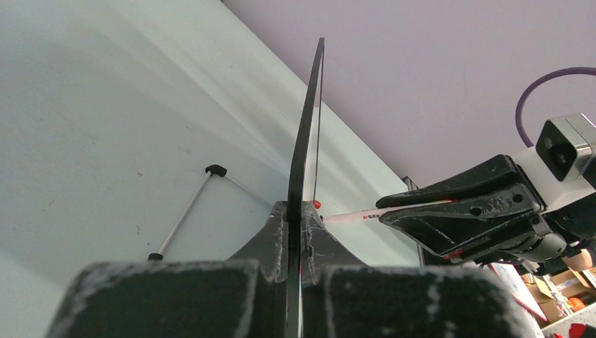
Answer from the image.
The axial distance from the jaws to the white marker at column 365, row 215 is 0.072 metres.
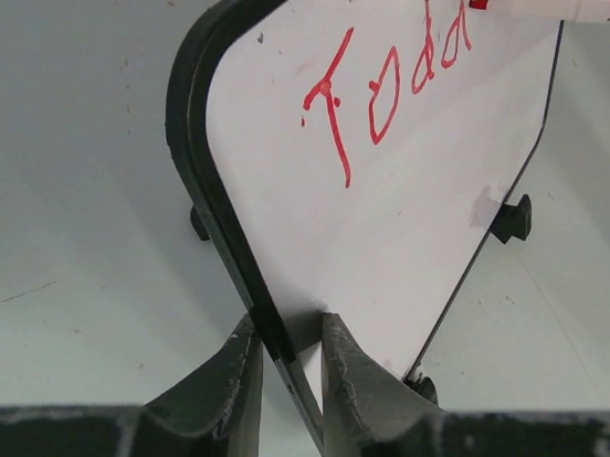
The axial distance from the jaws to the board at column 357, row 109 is 0.032 metres.
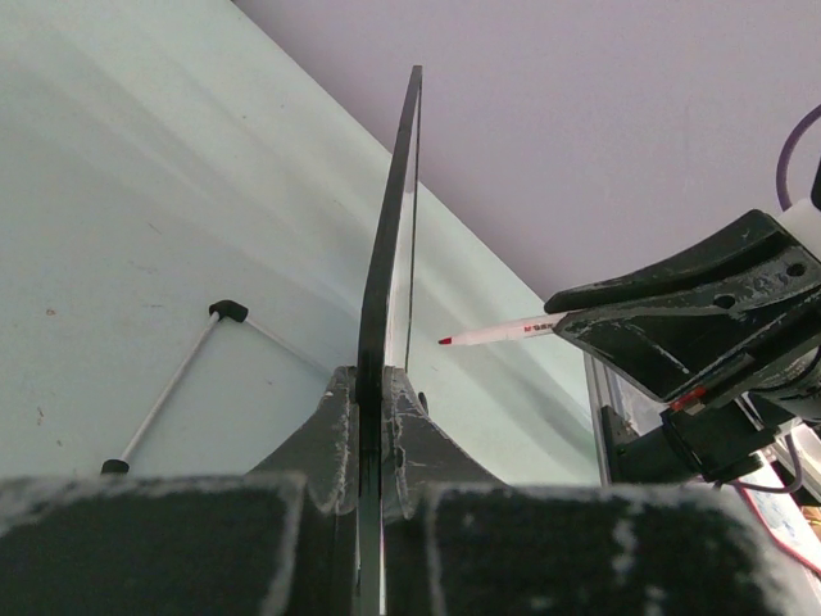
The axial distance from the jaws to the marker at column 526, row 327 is 0.097 metres.
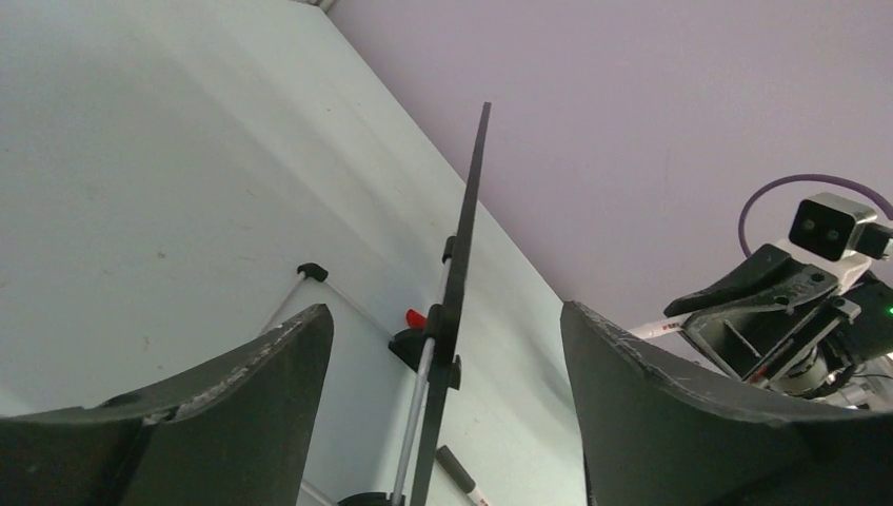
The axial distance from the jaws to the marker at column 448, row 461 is 0.021 metres.
